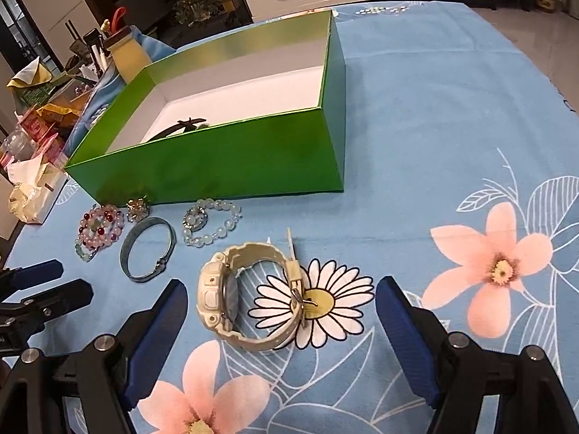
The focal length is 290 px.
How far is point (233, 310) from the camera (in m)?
0.166
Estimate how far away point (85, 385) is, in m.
0.052
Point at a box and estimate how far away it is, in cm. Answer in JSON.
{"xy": [268, 86], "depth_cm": 33.8}
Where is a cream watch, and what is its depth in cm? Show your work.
Position in the image: (217, 285)
Edges: (198, 312), (303, 283)
Size in the image = √((303 − 198)² + (312 − 283)²) = 109 px
Physical size ≈ 6.0 cm
Depth = focal length × physical size ÷ size in the image = 290 × 6.0 ÷ 109 = 16.0 cm
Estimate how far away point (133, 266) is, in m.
0.232
